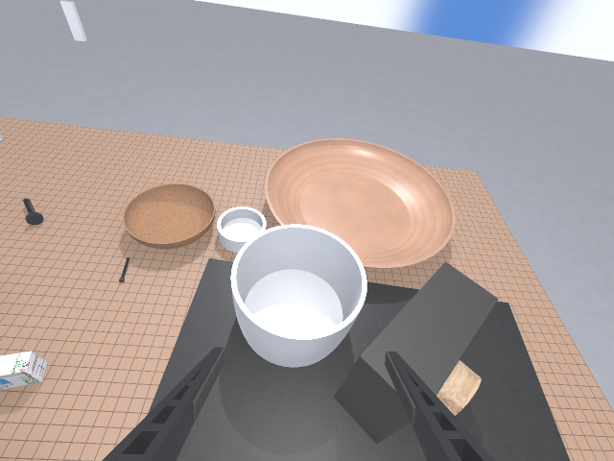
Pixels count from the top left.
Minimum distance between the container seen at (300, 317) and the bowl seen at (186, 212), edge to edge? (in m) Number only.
0.073
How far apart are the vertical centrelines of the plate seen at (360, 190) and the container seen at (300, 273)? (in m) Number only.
0.172
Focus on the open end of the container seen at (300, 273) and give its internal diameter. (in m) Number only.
0.099
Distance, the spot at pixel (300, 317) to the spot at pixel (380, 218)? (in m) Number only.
0.175
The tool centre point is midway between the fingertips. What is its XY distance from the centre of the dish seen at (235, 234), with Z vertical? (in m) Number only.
0.192
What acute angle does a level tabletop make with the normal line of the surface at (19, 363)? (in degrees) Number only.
89
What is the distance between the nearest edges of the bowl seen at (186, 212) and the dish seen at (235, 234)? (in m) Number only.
0.004
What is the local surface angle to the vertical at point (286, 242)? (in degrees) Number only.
1
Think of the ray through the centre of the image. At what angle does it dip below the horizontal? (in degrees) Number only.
47
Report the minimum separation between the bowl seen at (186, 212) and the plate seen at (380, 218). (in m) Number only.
0.057
